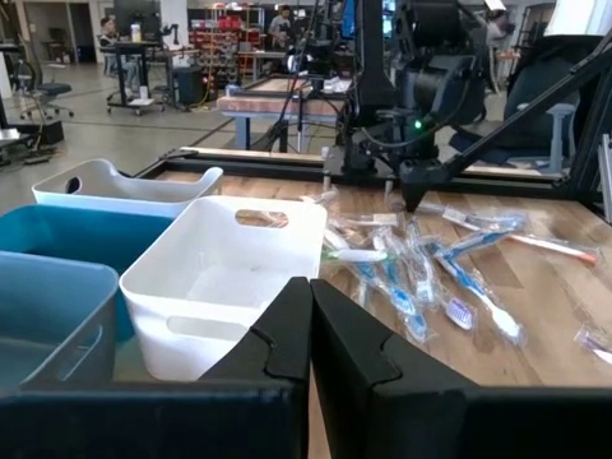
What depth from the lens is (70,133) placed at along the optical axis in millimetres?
4154

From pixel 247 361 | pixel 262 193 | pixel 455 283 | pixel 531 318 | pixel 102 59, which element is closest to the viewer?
pixel 247 361

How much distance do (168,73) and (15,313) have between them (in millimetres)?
5076

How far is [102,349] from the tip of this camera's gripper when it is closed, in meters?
0.224

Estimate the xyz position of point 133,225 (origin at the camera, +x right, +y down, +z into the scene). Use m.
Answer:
(-0.184, -0.005, 0.425)

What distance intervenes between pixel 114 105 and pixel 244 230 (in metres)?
5.144

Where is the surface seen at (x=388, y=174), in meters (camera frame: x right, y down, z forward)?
(0.141, -0.096, 0.732)

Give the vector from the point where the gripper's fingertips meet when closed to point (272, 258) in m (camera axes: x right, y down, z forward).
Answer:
(-0.039, 0.012, 0.345)

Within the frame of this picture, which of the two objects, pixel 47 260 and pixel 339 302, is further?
pixel 47 260

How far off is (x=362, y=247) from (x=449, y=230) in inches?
5.90

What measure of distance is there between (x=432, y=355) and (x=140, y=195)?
414mm

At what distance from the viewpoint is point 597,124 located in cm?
66.6

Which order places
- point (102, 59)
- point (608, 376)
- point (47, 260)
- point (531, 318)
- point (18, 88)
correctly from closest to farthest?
point (47, 260) < point (608, 376) < point (531, 318) < point (18, 88) < point (102, 59)

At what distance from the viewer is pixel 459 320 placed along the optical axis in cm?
38.2

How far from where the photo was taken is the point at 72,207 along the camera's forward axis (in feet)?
1.405

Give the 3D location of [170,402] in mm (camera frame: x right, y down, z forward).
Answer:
(-11, 14, 34)

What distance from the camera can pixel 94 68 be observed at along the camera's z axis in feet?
16.402

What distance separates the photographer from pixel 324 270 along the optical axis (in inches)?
17.85

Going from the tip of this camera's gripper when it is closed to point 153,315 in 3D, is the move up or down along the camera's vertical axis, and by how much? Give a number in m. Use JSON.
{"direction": "down", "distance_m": 0.038}

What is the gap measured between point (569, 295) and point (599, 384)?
0.143 metres

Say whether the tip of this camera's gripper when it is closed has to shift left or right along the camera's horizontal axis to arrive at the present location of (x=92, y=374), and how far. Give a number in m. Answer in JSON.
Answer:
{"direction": "left", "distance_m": 0.145}

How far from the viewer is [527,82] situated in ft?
9.012

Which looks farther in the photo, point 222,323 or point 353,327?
point 222,323

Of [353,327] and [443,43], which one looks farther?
[443,43]

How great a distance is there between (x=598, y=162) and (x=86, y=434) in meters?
0.805

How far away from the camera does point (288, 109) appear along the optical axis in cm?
167.3

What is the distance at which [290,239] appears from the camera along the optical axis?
443 mm
